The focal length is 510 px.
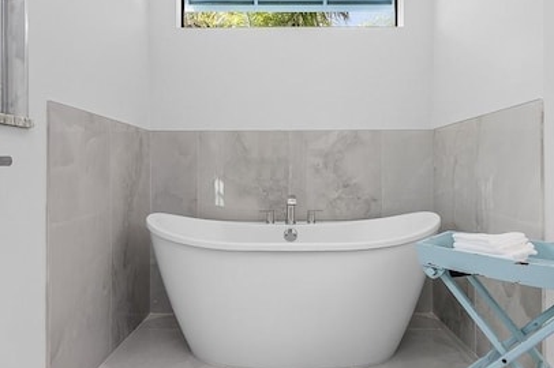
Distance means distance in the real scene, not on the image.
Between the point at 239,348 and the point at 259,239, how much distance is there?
32.7 inches

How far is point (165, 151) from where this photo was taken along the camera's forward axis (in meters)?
3.18

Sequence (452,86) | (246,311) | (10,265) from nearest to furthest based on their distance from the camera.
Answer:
(10,265)
(246,311)
(452,86)

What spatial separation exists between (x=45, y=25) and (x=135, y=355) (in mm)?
1558

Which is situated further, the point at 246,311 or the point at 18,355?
the point at 246,311

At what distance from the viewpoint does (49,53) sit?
6.01 ft

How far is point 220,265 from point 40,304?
70 centimetres

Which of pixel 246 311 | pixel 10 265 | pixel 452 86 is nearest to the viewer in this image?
pixel 10 265

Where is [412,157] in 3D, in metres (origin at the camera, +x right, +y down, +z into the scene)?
(0.85, -0.17, 3.18)

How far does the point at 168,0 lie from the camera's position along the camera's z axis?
3138mm

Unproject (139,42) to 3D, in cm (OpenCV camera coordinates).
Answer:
(-79, -82, 294)

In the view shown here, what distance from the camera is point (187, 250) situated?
2.23 m

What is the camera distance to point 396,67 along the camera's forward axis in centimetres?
315

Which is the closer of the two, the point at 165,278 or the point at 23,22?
the point at 23,22

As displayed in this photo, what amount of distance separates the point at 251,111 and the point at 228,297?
133 cm

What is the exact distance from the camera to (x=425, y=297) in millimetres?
3200

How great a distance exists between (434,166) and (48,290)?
2.27m

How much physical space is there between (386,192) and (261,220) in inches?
31.2

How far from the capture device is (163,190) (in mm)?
3177

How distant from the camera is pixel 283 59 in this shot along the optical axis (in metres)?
3.14

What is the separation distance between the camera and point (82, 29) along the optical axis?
2124 mm

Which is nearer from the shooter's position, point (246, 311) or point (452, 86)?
point (246, 311)

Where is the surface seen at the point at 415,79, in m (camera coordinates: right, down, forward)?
(0.87, -0.65, 3.16)
